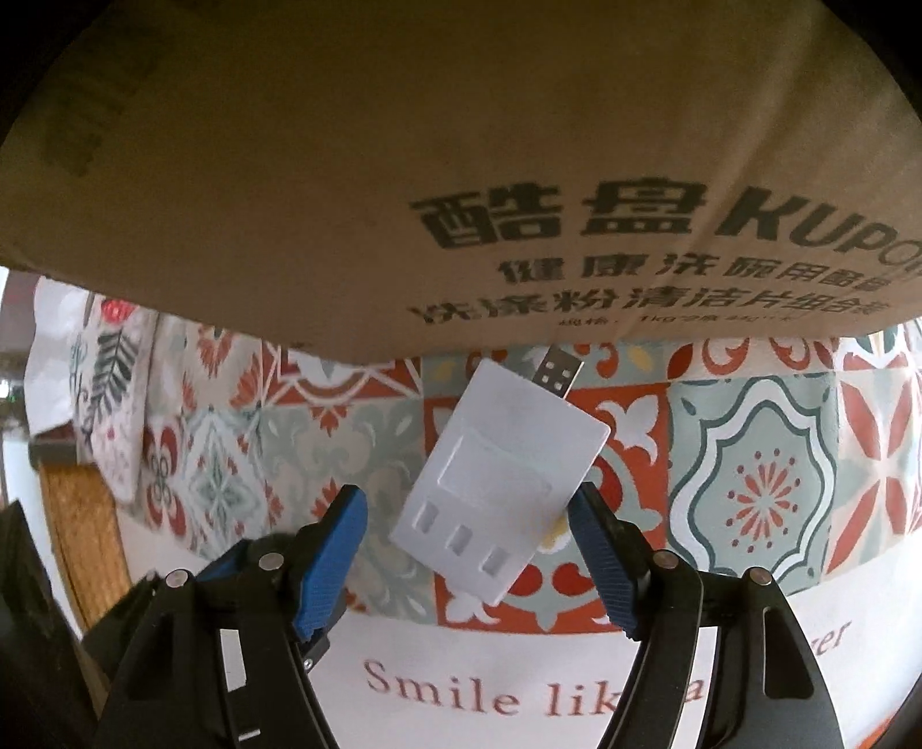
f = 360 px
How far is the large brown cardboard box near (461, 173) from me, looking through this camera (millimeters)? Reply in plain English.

The camera sees the large brown cardboard box near (461, 173) at a depth of 29 millimeters.

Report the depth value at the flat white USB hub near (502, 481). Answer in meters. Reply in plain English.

In this image, the depth of the flat white USB hub near (502, 481) is roughly 0.111 meters.

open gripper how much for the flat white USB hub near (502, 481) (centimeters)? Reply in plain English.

The breadth of the flat white USB hub near (502, 481) is about 4.7 centimeters.

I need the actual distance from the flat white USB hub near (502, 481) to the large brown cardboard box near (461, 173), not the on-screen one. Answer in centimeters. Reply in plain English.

The large brown cardboard box near (461, 173) lies at a distance from the flat white USB hub near (502, 481) of about 9.6 centimeters.

